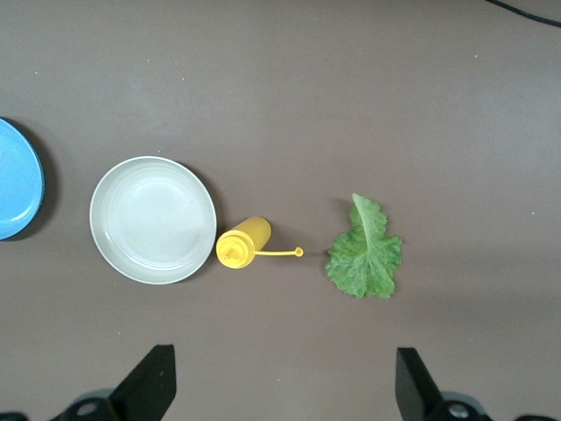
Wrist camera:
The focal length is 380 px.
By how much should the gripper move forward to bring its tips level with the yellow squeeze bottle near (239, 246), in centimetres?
It's 28.3 centimetres.

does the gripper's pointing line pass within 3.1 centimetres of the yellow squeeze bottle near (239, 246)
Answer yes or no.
No

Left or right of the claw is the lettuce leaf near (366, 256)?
I'm going with right.

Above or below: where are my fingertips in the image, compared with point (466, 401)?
The fingertips appear above point (466, 401) in the image.

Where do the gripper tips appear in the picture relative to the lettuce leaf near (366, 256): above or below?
In the picture, the gripper tips are below the lettuce leaf near (366, 256).

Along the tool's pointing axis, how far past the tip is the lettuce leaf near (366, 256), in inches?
Around 16.0 inches forward.

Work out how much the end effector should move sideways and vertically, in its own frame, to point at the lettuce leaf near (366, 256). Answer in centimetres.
It's 9.4 centimetres right and 4.5 centimetres down in the gripper's frame.

